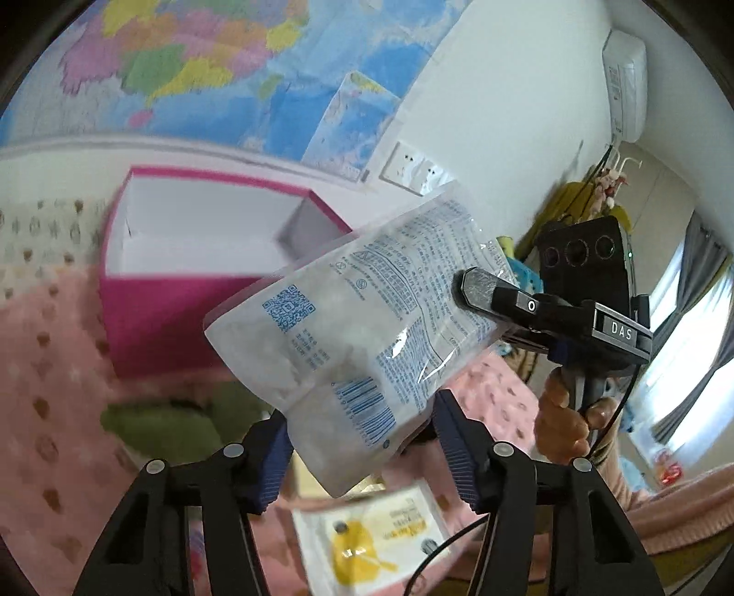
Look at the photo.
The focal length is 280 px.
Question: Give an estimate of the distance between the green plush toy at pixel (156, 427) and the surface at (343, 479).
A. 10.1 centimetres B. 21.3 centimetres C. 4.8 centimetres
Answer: A

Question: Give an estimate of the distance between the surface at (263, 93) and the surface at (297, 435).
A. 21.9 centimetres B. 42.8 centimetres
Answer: B

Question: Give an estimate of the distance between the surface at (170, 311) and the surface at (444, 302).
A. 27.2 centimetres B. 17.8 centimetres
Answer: B

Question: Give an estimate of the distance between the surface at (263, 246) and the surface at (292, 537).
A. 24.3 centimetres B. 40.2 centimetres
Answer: B

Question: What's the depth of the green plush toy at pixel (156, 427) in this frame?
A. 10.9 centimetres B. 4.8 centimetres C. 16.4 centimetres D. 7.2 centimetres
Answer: A

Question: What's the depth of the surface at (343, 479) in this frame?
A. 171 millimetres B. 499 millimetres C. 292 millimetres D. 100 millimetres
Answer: D

